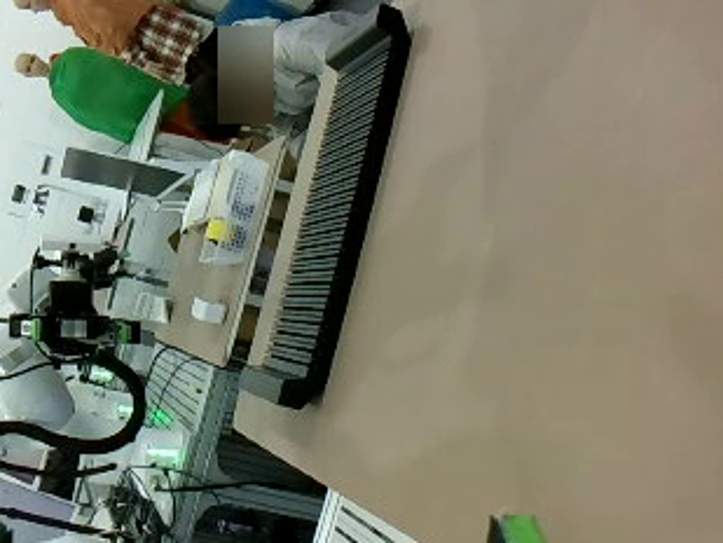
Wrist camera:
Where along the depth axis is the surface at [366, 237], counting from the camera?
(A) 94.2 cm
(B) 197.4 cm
(A) 94.2 cm
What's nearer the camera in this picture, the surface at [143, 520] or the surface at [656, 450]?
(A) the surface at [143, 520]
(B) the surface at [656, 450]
(B) the surface at [656, 450]
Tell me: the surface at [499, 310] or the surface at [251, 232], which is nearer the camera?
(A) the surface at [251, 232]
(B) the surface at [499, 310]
(B) the surface at [499, 310]
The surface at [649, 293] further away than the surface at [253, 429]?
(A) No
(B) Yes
(A) No
